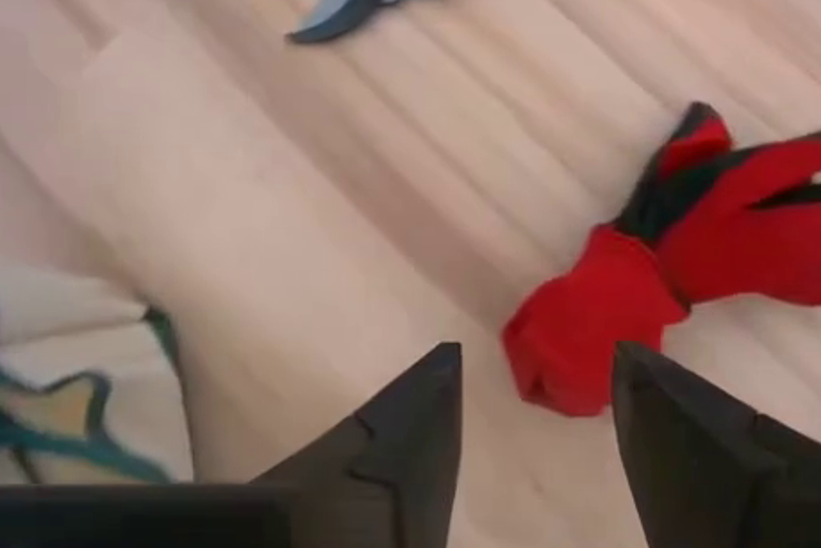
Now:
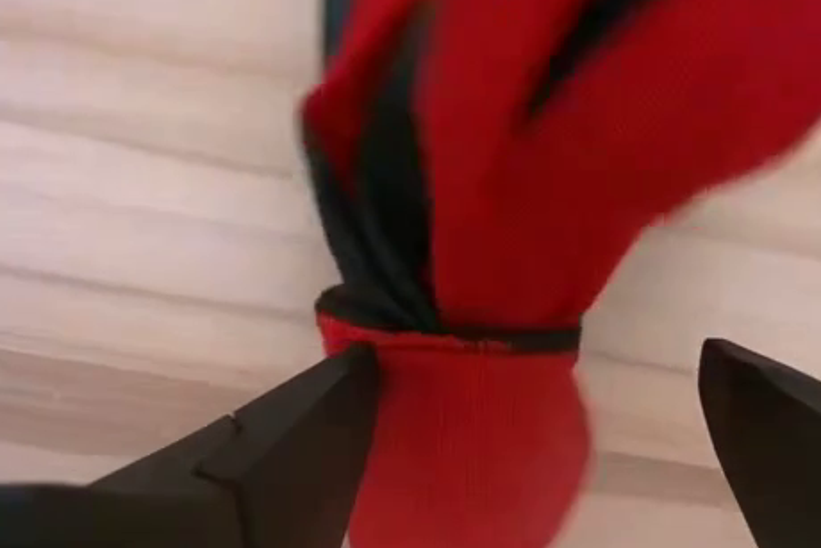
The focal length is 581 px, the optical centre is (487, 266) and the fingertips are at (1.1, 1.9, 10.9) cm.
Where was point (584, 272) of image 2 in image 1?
[713, 286]
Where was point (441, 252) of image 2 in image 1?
[671, 235]
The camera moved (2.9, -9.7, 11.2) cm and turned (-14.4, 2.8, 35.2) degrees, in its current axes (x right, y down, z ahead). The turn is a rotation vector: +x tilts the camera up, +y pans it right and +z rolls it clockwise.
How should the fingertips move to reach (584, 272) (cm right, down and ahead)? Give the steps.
Match in image 1: (713, 286)
Lens distortion: small
Without the rotation = (713, 286) rotated by (14.4, -2.8, -35.2) degrees = (618, 16)
Shift in y = 16 − 272 = -256 px
Pixels from centre = 16 − 266 = -250 px
Depth = (focal length × move down − pixels from centre × move ahead) ÷ shift = (581 × (-9.7) − (-250) × 11.2) ÷ (-256) = (-5635.7 − (-2800)) ÷ (-256) = -2835.7 ÷ (-256) = 11.1 cm
Right of the camera = (x − centre x) × depth ÷ focal length = (584 − 487) × 11.1 ÷ 581 = 1.9 cm
Down from the camera = (y − centre y) × depth ÷ focal length = (272 − 266) × 11.1 ÷ 581 = 0.1 cm
Offset = (right, down, depth) − fingertips = (1.9, 0.1, 11.1) − (1.1, 1.9, 10.9) = (0.8, -1.8, 0.2) cm
If I closed now, would that point be between the fingertips? maybe
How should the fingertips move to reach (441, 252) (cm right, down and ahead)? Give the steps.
Match in image 1: (671, 235)
Lens distortion: small
Without the rotation = (671, 235) rotated by (14.4, -2.8, -35.2) degrees = (554, -6)
Shift in y = -6 − 252 = -258 px
Pixels from centre = -6 − 266 = -272 px
Depth = (focal length × move down − pixels from centre × move ahead) ÷ shift = (581 × (-9.7) − (-272) × 11.2) ÷ (-258) = (-5635.7 − (-3046.4)) ÷ (-258) = -2589.3 ÷ (-258) = 10.0 cm
Right of the camera = (x − centre x) × depth ÷ focal length = (441 − 487) × 10.0 ÷ 581 = -0.8 cm
Down from the camera = (y − centre y) × depth ÷ focal length = (252 − 266) × 10.0 ÷ 581 = -0.2 cm
Offset = (right, down, depth) − fingertips = (-0.8, -0.2, 10.0) − (1.1, 1.9, 10.9) = (-1.9, -2.1, -0.9) cm
If I closed now, would that point be between the fingertips? no
